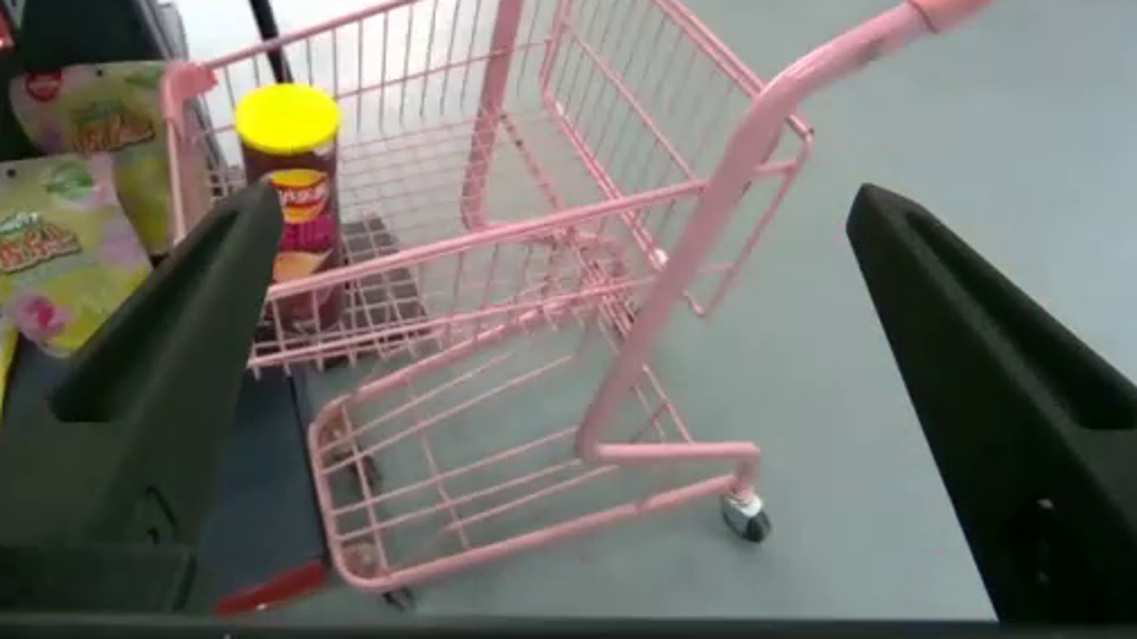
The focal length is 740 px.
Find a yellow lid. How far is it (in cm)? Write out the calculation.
Location: (289, 116)
Endpoints: (235, 119), (339, 119)
Size in the image = 339 - 235 = 104 px
Actual size ≈ 6.8 cm
Distance from the camera = focal length × actual size / size in the image = 740 × 6.8 / 104 = 48.4 cm
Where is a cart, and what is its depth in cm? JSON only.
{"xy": [459, 425], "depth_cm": 120.0}
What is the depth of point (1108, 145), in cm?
168.7
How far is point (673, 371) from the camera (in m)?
1.314
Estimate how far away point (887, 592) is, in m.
1.068
